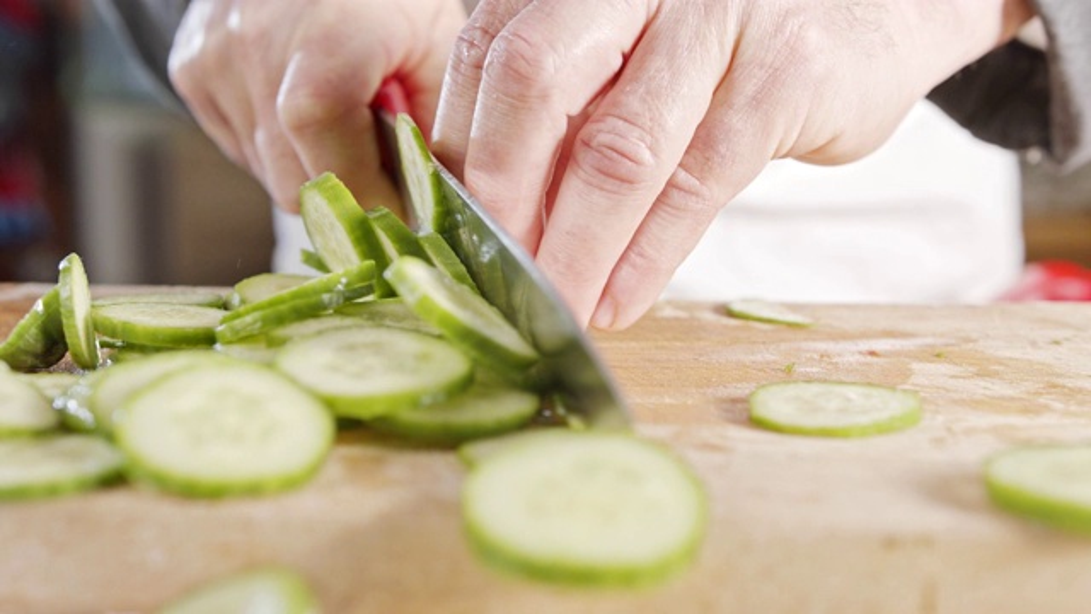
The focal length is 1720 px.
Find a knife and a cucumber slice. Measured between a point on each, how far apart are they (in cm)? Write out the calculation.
Knife: at (515, 292), depth: about 43.3 cm
Cucumber slice: at (585, 510), depth: about 33.3 cm
Gap in the image plane: about 4.6 cm
Depth gap = 43.3 - 33.3 = 10.0 cm
Total distance = sqrt(gap in the image plane^2 + depth gap^2) = sqrt(4.6^2 + 10.0^2) = 11.0 cm
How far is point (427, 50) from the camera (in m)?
0.606
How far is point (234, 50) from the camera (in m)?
0.611
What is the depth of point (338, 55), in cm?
57.0
